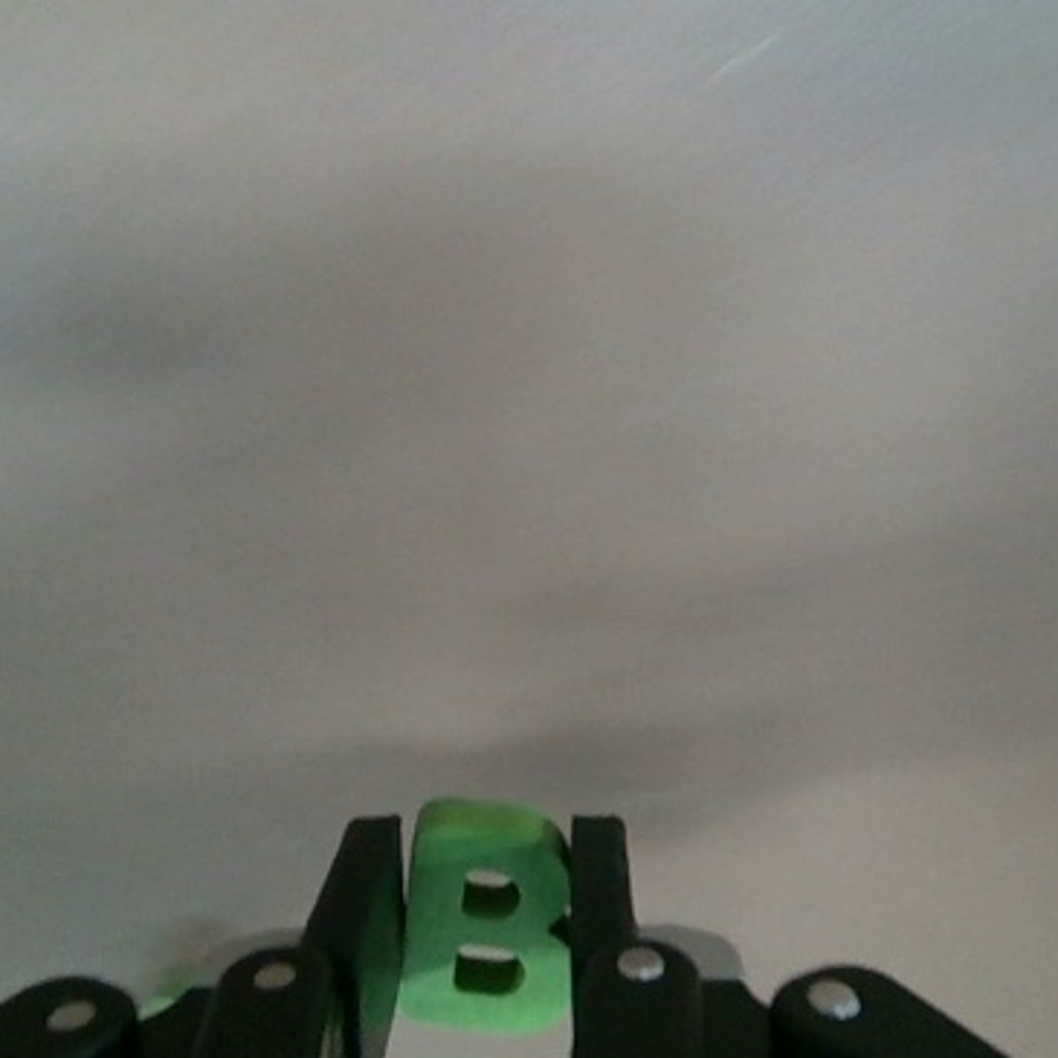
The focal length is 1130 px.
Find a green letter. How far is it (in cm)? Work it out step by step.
Position in the image: (485, 931)
Endpoints: (481, 1031), (499, 802)
Size in pixels = √((499 − 481)² + (1031 − 802)²) = 230 px
Actual size ≈ 3.0 cm
Depth = focal length × actual size / size in pixels = 1130 × 3.0 / 230 = 14.7 cm
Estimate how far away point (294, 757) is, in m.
0.191
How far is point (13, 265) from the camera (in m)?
0.165
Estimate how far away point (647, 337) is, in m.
0.170
